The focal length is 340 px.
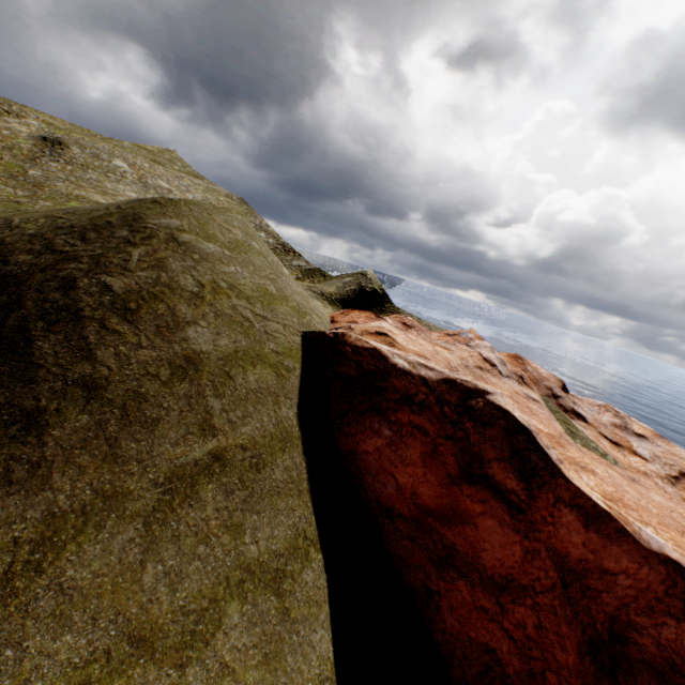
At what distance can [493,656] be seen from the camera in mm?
11867

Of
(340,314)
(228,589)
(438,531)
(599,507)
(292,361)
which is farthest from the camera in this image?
(340,314)

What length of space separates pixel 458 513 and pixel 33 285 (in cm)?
1853

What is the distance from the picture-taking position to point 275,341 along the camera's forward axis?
53.3 feet

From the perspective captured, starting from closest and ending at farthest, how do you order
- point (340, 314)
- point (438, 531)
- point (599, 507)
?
1. point (599, 507)
2. point (438, 531)
3. point (340, 314)

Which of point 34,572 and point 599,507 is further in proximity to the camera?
point 599,507

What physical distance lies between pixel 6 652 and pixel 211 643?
435 centimetres

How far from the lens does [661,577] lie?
11555 millimetres

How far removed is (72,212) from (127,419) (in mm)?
13381

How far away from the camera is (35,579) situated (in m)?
8.19

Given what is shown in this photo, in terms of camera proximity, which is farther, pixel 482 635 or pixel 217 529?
pixel 482 635

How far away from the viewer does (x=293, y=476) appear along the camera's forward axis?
13.3 m

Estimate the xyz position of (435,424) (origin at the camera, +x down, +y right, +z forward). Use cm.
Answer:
(354, 400, 1481)

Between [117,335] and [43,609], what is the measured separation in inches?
312

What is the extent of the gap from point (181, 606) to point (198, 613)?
1.71 ft

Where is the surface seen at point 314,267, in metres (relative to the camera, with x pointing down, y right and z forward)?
(-9.96, -3.74, 45.22)

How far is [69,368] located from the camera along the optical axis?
36.5 ft

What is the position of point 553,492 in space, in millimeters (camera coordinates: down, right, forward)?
(5540, 7787, 12617)

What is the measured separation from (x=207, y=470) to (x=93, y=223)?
42.5 ft

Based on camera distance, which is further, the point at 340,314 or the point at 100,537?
the point at 340,314

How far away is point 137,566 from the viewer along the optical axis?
923 cm

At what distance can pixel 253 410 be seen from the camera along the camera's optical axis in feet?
44.7

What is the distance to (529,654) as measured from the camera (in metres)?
11.5
